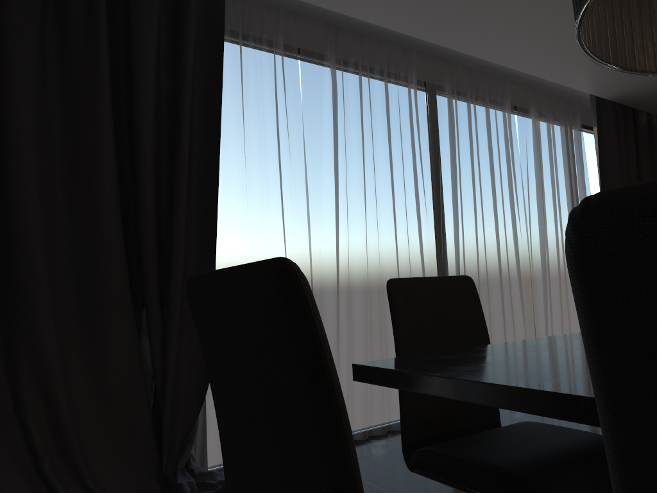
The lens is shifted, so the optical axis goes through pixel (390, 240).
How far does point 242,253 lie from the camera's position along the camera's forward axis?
3.11 metres

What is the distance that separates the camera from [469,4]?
10.4 ft

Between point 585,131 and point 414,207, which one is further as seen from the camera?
point 585,131

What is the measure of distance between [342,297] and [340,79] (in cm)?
143

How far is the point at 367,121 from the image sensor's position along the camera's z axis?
384cm

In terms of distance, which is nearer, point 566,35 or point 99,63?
point 99,63

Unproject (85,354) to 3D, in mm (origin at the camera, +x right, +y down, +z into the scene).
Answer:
(-1341, 499, 2475)

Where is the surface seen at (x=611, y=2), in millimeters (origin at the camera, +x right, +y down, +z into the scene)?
(402, -432, 1025)

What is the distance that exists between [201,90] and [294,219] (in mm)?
879

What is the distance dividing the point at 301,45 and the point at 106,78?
1.32 meters

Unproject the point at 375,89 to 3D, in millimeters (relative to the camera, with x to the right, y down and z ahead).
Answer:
(-108, -1056, 3941)

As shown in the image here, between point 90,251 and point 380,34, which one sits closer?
point 90,251

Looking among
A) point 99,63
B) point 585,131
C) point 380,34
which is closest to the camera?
point 99,63

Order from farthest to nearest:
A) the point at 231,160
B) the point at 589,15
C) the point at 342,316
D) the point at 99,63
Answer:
1. the point at 342,316
2. the point at 231,160
3. the point at 99,63
4. the point at 589,15

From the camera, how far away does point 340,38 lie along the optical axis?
12.3ft

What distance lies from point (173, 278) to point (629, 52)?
7.27ft

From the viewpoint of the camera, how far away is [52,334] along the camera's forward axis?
2.34 metres

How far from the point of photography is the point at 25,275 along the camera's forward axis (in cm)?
229

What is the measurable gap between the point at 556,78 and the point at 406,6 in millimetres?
1743

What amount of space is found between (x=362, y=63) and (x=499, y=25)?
0.97 m

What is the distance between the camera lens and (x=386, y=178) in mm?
3865

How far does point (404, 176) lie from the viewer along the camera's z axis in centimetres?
404

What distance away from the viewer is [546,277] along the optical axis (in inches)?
192
